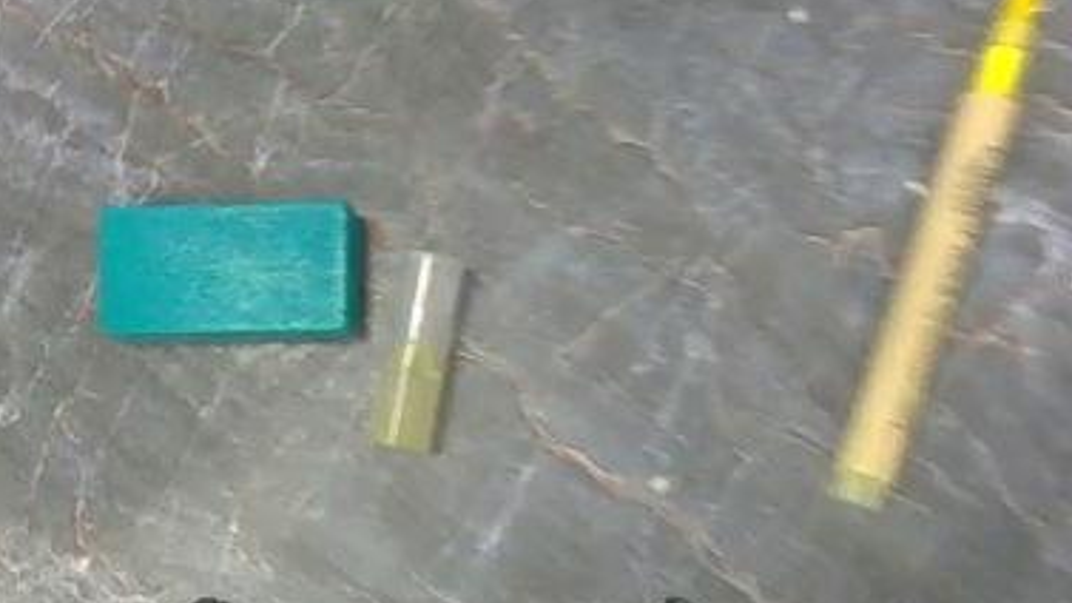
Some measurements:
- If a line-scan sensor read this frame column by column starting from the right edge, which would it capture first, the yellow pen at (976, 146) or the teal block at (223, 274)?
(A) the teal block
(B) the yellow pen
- B
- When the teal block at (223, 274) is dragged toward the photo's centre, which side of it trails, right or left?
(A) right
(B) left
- B
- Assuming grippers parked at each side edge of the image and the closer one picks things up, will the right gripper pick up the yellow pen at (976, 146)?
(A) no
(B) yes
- B
